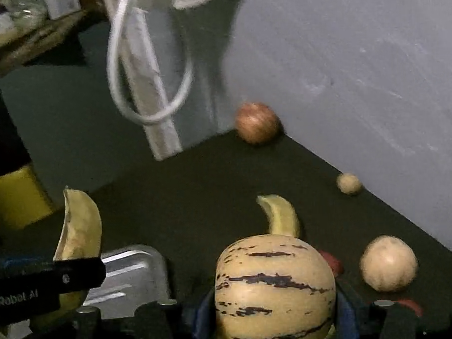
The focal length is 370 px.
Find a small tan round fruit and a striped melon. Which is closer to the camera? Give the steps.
Small tan round fruit: pixel (389, 265), depth ≈ 32.3 cm
Striped melon: pixel (276, 285), depth ≈ 11.6 cm
Depths: 11.6 < 32.3
Answer: striped melon
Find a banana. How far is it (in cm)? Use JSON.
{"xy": [281, 215], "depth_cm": 39.9}
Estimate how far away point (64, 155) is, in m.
1.074
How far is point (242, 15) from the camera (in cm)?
52.5
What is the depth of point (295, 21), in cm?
42.8
